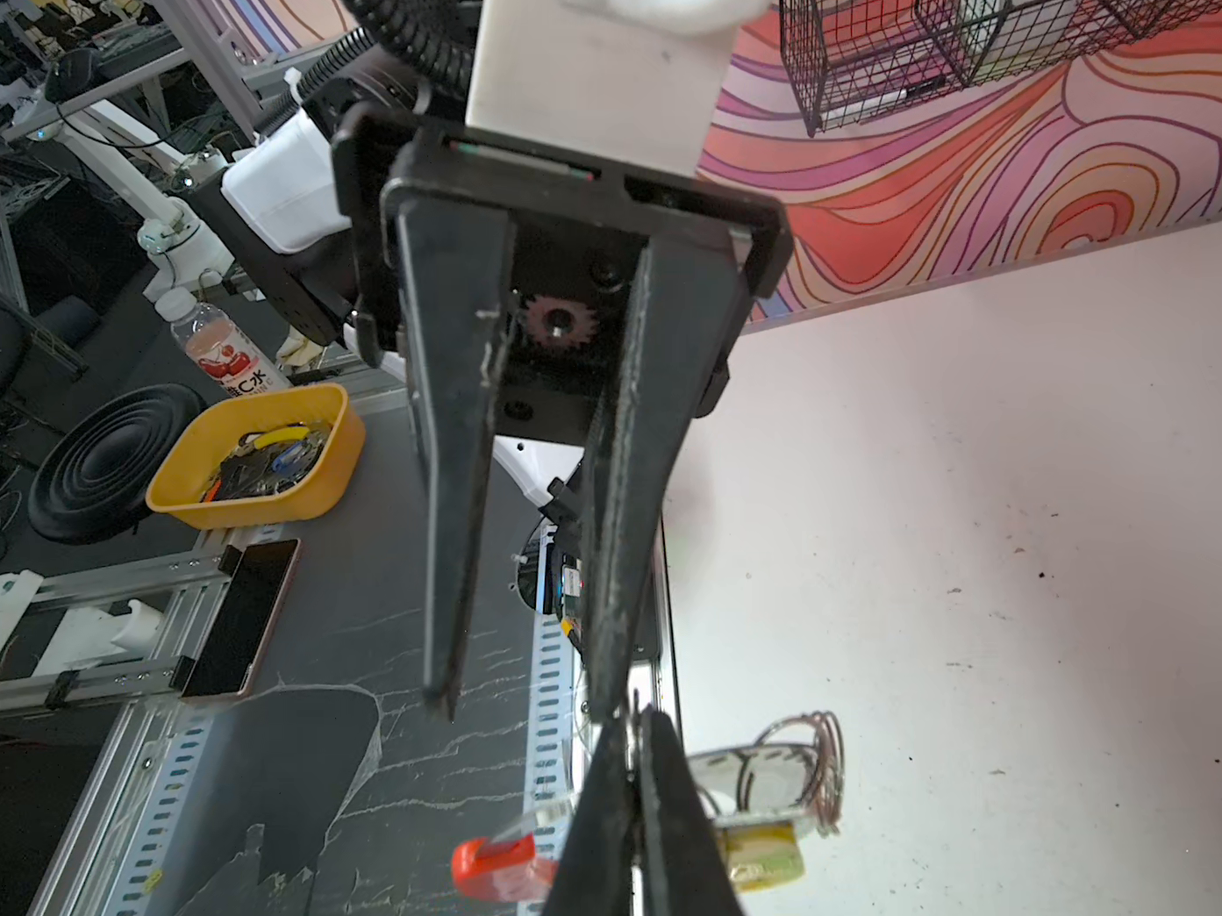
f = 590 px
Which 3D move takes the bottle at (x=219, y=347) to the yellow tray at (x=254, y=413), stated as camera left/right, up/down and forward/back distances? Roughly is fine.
right 1 inch, then down 3 inches, then forward 1 inch
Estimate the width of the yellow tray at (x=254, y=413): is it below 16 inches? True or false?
true
